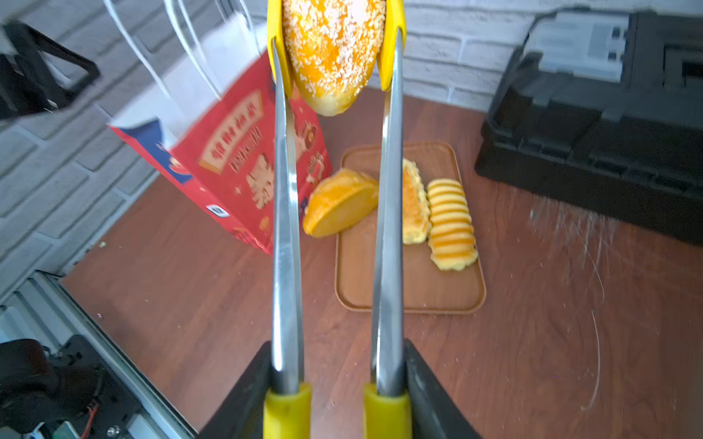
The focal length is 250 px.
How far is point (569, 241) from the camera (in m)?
0.383
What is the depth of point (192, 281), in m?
0.446
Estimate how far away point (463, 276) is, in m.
0.382
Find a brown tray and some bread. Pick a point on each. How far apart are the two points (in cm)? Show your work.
Brown tray: at (438, 291), depth ~ 37.7 cm
Bread: at (416, 209), depth ~ 39.3 cm
Offset in the image plane ~ 12.2 cm
Depth offset = 39.3 - 37.7 = 1.6 cm
Straight-line distance = sqrt(offset in the image plane**2 + depth offset**2) = sqrt(12.2**2 + 1.6**2) = 12.3 cm
